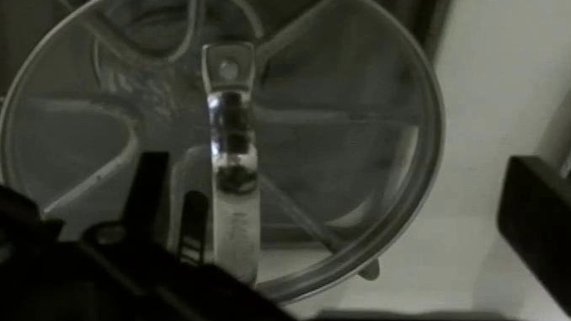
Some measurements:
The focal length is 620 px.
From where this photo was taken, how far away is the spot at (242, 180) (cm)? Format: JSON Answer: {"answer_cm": 19.3}
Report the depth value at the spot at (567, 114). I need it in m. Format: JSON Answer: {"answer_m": 0.306}
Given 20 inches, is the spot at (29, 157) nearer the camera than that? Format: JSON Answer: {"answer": true}
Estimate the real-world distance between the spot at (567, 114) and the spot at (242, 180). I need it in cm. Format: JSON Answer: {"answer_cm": 18.6}
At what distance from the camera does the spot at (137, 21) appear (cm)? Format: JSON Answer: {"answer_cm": 20.7}
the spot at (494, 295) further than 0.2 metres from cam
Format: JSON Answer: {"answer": true}
